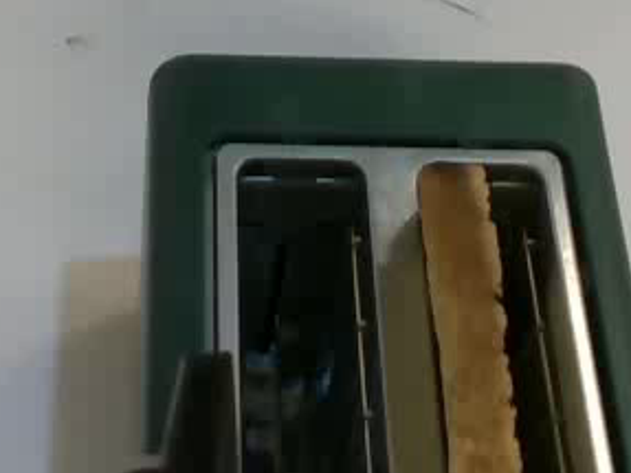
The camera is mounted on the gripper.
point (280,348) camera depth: 16.7 in
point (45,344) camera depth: 19.4 in
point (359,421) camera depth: 13.7 in
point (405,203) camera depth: 13.7 in
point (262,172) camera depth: 14.1 in
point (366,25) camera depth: 22.9 in
